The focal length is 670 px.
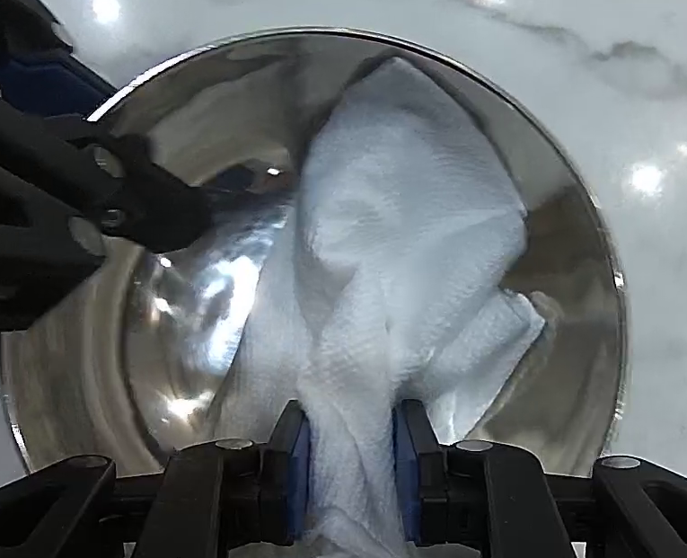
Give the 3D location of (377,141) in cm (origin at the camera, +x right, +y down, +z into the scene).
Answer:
(0.8, -3.1, 14.8)

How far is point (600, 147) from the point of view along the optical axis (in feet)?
0.778

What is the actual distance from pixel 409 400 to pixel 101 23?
19.4 cm

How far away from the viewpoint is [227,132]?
0.492ft

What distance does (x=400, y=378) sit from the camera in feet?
0.450

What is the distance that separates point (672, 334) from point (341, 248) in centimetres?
14.7

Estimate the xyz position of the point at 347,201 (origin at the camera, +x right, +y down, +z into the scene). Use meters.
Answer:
(0.001, -0.017, 0.146)

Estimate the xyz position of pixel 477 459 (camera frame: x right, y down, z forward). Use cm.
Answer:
(2.0, 2.8, 9.9)

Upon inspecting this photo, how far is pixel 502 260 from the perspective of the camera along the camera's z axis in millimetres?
144

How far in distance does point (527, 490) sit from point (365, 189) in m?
0.081

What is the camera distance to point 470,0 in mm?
247

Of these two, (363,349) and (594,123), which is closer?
(363,349)

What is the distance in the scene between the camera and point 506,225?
0.145m

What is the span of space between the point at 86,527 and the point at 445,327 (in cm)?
8.8

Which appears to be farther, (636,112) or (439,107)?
(636,112)

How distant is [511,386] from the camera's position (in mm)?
150

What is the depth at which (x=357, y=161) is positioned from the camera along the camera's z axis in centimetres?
14.8

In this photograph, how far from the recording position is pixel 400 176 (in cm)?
14.7

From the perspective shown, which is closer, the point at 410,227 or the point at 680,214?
the point at 410,227

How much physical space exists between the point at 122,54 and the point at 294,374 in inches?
6.22

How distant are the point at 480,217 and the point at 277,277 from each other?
0.155ft
